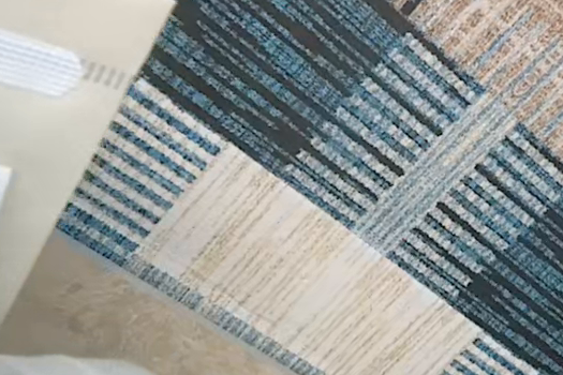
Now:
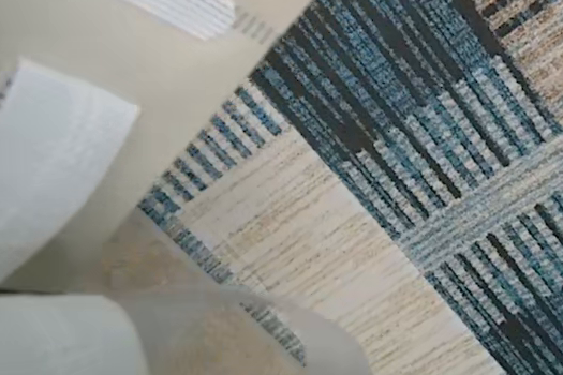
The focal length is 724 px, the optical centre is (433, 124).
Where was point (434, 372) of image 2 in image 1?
[416, 346]
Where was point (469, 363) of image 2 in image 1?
[446, 330]
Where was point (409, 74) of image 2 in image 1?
[329, 69]
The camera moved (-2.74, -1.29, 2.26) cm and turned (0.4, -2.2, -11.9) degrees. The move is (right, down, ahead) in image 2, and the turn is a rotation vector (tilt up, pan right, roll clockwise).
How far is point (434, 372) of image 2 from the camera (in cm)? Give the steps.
Match in image 1: (416, 346)
Lens distortion: small, but non-square pixels can throw off triangulation
Depth ≈ 57.8 cm
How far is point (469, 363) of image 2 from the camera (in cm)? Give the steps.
Match in image 1: (446, 330)
Lens distortion: small, but non-square pixels can throw off triangulation
Depth ≈ 57.3 cm
